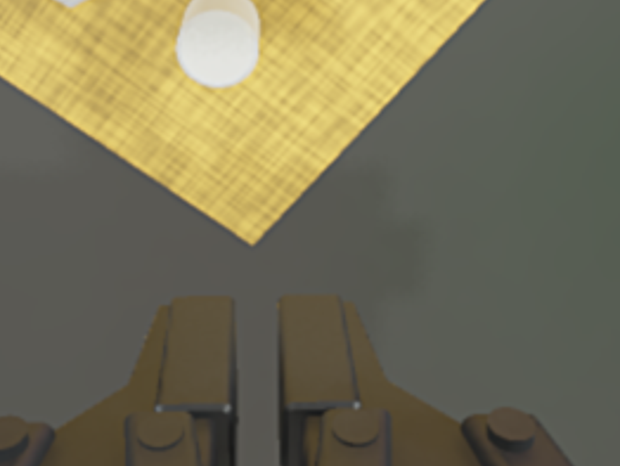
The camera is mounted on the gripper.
### Can you estimate how far the spot at (185, 131) is from the cylinder @ (218, 39)?
45mm

### In this picture, how far from the camera is the cylinder @ (218, 39)?
203mm

### how far apart the spot at (557, 62) and the spot at (266, 188)
92mm

### how far away is the spot at (185, 131) from the camera in this shot
242mm

### Tell me the distance between the camera and the spot at (159, 138).
242mm

### Depth reading at the spot at (266, 188)?
253mm

